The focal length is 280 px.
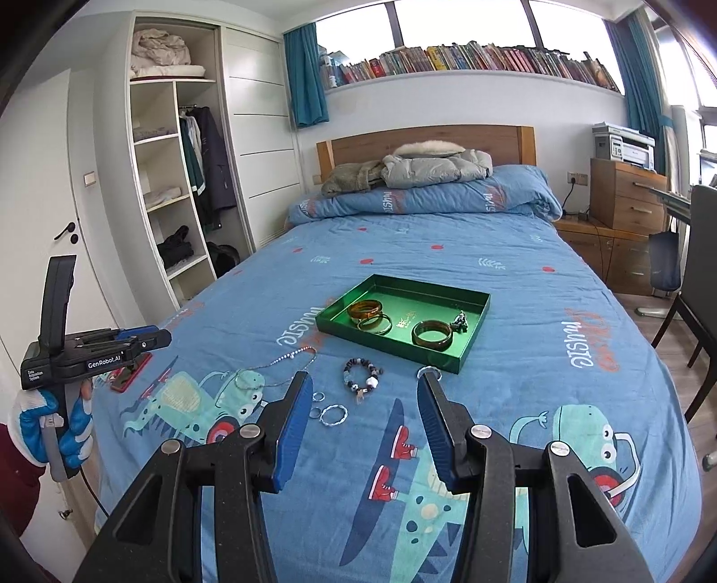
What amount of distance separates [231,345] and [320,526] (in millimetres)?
450

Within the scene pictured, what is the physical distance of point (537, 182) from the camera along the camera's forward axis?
1185 mm

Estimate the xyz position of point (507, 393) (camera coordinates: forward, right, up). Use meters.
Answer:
(0.355, 0.209, -0.128)

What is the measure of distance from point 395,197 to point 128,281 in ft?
5.663

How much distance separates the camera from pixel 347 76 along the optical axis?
157.2 cm

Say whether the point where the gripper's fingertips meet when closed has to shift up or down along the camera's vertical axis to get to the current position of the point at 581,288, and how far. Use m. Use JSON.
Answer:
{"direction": "up", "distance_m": 0.084}

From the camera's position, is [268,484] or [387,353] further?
[387,353]

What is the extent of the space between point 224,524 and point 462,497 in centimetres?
29.8

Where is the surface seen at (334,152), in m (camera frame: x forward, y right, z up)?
(1.857, -0.232, 1.160)

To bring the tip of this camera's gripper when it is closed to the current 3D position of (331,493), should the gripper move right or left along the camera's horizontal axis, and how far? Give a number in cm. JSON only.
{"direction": "left", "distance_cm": 4.1}

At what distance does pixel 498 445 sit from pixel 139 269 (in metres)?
1.677

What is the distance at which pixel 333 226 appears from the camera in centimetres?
140.0

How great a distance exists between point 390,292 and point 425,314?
12.9cm

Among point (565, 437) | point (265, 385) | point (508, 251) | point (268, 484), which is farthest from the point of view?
point (508, 251)

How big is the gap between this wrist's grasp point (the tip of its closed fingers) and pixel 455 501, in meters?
0.237

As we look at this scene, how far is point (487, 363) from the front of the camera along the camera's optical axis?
41.7cm

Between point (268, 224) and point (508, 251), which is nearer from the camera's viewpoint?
point (508, 251)

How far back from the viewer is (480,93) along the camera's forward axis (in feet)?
4.356

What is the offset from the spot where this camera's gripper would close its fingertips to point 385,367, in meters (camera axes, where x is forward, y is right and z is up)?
(0.318, 0.032, -0.065)

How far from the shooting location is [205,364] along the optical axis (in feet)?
1.734

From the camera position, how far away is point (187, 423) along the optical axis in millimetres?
389

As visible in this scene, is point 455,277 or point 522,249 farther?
point 522,249

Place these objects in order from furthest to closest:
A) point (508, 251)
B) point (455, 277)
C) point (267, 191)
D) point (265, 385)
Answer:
point (267, 191), point (508, 251), point (455, 277), point (265, 385)

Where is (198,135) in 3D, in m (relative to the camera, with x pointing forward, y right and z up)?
(1.221, -1.022, 1.045)

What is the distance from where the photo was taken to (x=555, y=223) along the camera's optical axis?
1.264 metres

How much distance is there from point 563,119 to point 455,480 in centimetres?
217.7

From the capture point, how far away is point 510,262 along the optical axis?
0.754 m
